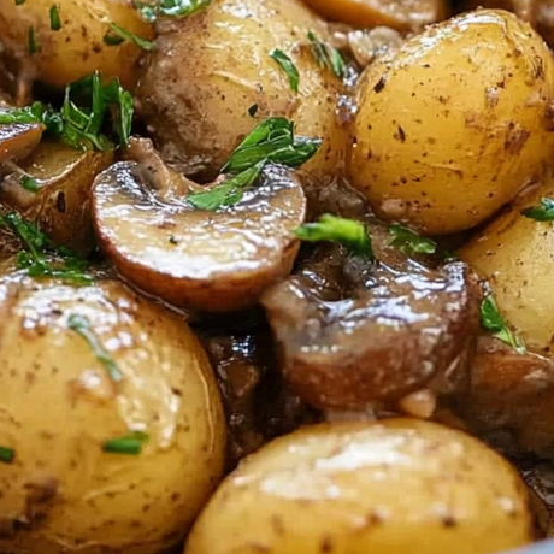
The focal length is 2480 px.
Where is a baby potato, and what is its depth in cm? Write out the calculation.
Location: (353, 508)
Opposite edges: (188, 540), (520, 479)
Apparent size = √((520 - 188)² + (540 - 479)²) = 338 px
True size ≈ 4.0 cm
Depth = focal length × true size / apparent size = 2480 × 4.0 / 338 = 29.3 cm
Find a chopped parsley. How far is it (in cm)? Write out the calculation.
Location: (253, 161)
Opposite edges: (192, 206), (319, 139)
Apparent size = √((319 - 192)² + (206 - 139)²) = 144 px
True size ≈ 1.9 cm
Depth = focal length × true size / apparent size = 2480 × 1.9 / 144 = 32.7 cm
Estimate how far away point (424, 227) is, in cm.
33.4
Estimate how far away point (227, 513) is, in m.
0.30
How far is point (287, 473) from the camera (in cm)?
29.5
